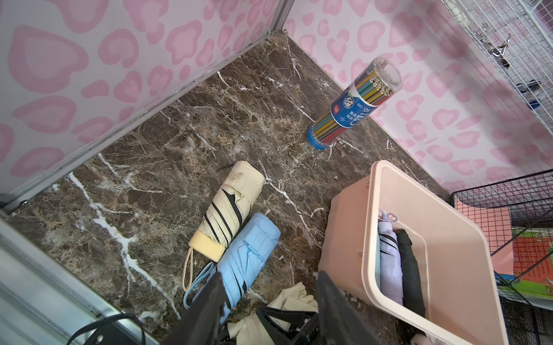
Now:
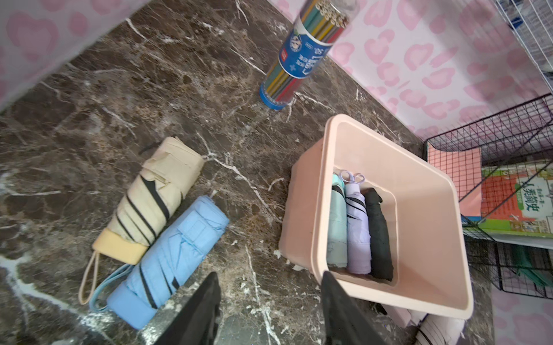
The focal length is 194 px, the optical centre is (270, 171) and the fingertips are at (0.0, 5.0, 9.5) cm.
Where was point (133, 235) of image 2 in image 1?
[218, 237]
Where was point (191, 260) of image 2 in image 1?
[256, 266]
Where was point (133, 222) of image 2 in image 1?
[219, 227]
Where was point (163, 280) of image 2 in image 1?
[235, 282]
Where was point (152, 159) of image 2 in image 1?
[232, 177]
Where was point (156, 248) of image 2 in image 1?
[229, 253]
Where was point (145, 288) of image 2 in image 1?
[222, 287]
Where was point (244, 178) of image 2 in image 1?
[292, 203]
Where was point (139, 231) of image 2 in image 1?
[223, 234]
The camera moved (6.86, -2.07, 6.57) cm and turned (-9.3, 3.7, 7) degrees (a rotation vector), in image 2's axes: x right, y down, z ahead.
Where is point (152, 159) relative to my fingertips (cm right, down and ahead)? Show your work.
In image 1: (232, 177)
Lens distortion: small
With the camera's turn undone = (232, 177) rotated by (9.3, -3.7, -7) degrees = (218, 151)
Shift in x = 218 - 152 = 66 px
Pixels from centre = 218 - 270 = -52 px
Depth = (focal length * move right - pixels from centre * move ahead) / shift = (194 * 6.86 - (-52) * 6.57) / 66 = (1330.84 - (-341.64)) / 66 = 1672.48 / 66 = 25.3 cm
Right of the camera = (x - centre x) * depth / focal length = (152 - 270) * 25.3 / 194 = -15.4 cm
Down from the camera = (y - centre y) * depth / focal length = (159 - 171) * 25.3 / 194 = -1.6 cm
From the fingertips = (right, down, depth) - fingertips = (-15.4, -1.6, 25.3) - (0.0, 5.0, 9.5) = (-15.4, -6.6, 15.8) cm
If I closed now, would that point be between the fingertips? no
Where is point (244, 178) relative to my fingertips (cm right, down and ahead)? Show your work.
In image 1: (292, 203)
Lens distortion: small
With the camera's turn undone = (292, 203) rotated by (9.3, -3.7, -7) degrees = (281, 169)
Shift in x = 281 - 244 = 37 px
Pixels from centre = 281 - 270 = 11 px
Depth = (focal length * move right - pixels from centre * move ahead) / shift = (194 * 6.86 - 11 * 6.57) / 37 = (1330.84 - 72.27) / 37 = 1258.57 / 37 = 34.0 cm
Right of the camera = (x - centre x) * depth / focal length = (244 - 270) * 34.0 / 194 = -4.6 cm
Down from the camera = (y - centre y) * depth / focal length = (178 - 171) * 34.0 / 194 = 1.2 cm
From the fingertips = (right, down, depth) - fingertips = (-4.6, 1.2, 34.0) - (0.0, 5.0, 9.5) = (-4.6, -3.8, 24.5) cm
If I closed now, would that point be between the fingertips? no
